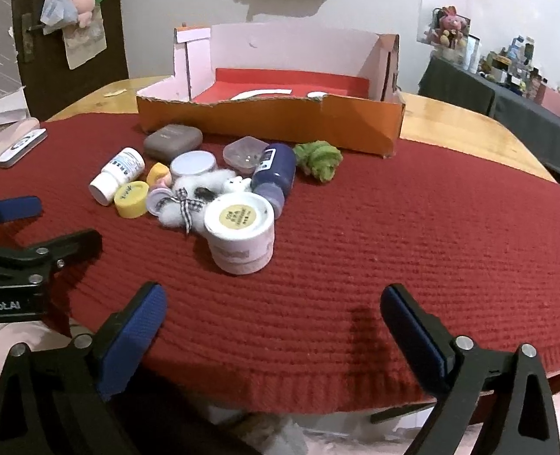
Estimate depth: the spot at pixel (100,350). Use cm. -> 6.1cm
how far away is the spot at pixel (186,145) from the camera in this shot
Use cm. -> 22.3cm
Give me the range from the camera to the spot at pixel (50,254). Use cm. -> 9.9cm
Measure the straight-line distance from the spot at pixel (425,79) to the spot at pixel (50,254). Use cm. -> 151.7cm
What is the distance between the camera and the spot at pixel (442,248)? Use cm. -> 15.7cm
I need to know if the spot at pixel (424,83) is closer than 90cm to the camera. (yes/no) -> No
